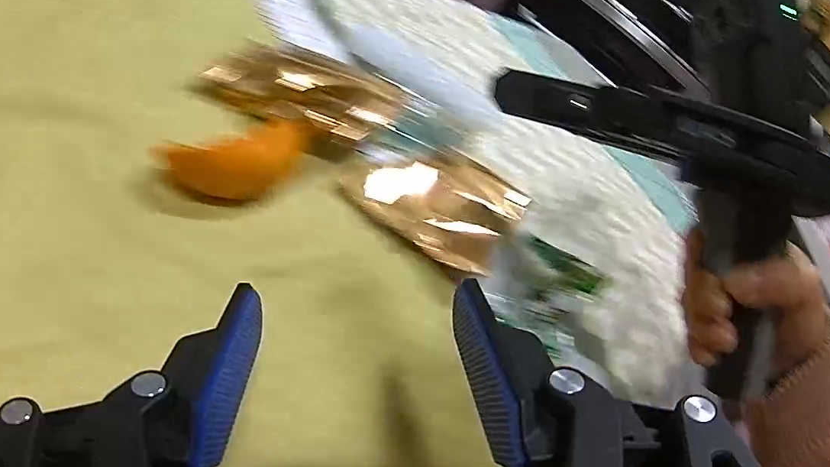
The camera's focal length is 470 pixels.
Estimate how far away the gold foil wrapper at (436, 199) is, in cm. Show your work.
Actual span: about 9.0 cm
Endpoints: (359, 153), (499, 238)
Apparent span = sqrt((499 - 359)^2 + (238 - 153)^2) = 164 px
Depth = focal length * actual span / apparent span = 470 * 9.0 / 164 = 25.8 cm
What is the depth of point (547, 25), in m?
1.701
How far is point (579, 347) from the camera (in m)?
0.224
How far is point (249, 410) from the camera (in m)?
0.135
